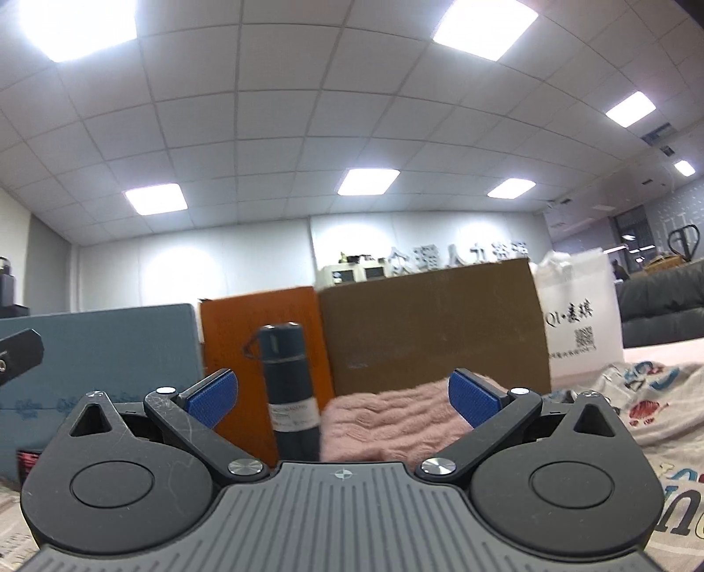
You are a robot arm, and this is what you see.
1. Find the white bag and give the pixel. Write "unknown" for anything that's not in the picture.
column 580, row 325
2. Which sits in front relative to the camera, pixel column 87, row 375 or pixel column 475, row 285?
pixel column 87, row 375
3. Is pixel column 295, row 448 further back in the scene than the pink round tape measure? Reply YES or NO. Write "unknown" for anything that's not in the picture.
unknown
4. Is pixel column 271, row 60 or the vacuum bottle the nearer one? Write "unknown" for anything that's not in the picture.
vacuum bottle
5. depth of the orange box
(in inches)
Write "unknown" for anything that's not in the picture.
19.2
